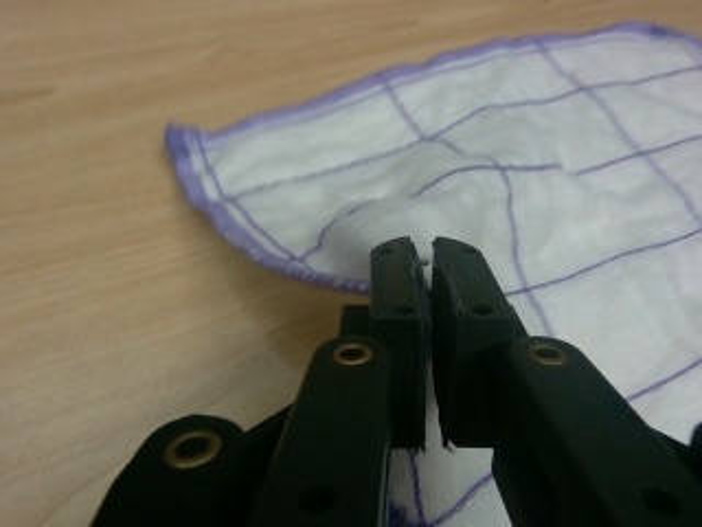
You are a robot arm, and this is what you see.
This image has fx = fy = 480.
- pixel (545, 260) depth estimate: 175 mm
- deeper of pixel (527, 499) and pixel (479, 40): pixel (479, 40)
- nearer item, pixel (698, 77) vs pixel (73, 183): pixel (73, 183)
